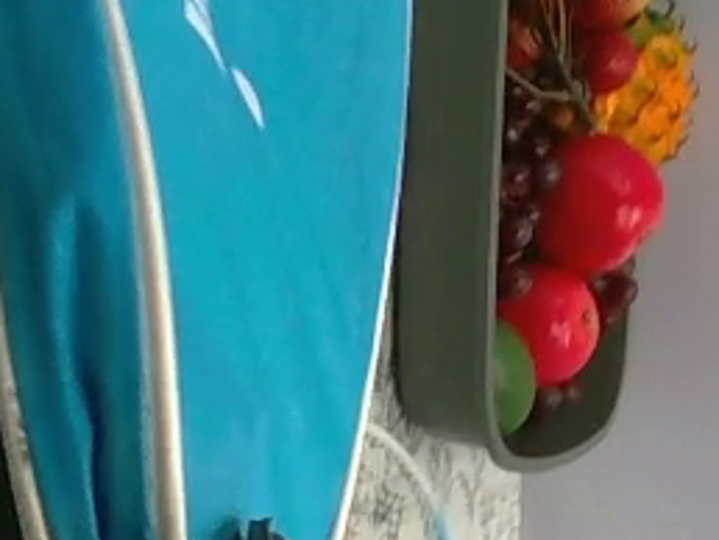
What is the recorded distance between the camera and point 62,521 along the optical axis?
0.372 ft

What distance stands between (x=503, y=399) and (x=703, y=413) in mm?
244

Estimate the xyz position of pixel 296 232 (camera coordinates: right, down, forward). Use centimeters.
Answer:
(-1.1, -0.6, 18.4)

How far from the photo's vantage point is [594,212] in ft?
2.15

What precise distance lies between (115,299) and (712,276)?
71.3cm

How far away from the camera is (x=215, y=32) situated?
0.17 metres

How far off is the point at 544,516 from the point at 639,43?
350 mm

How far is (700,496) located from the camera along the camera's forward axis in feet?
2.60

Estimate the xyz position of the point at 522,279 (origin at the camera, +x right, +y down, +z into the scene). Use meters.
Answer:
(0.086, 0.007, 0.625)

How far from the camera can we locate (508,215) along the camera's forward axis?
2.035 feet

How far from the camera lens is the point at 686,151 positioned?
31.03 inches

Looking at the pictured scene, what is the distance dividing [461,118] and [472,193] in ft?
0.13

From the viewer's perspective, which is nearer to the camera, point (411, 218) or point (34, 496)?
point (34, 496)

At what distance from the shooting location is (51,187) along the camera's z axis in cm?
11.7

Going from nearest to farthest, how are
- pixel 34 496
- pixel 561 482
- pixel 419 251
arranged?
pixel 34 496 < pixel 419 251 < pixel 561 482

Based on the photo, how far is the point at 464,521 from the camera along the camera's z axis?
71.4cm

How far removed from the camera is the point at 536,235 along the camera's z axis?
664 mm

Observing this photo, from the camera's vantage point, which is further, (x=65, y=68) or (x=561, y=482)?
(x=561, y=482)

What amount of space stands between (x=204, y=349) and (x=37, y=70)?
4.4 cm

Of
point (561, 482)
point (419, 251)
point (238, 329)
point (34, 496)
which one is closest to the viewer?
point (34, 496)

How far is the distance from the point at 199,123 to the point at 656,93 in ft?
1.91

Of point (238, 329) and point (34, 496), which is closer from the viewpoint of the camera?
point (34, 496)

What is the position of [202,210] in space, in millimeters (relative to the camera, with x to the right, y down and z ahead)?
(-22, -8, 153)
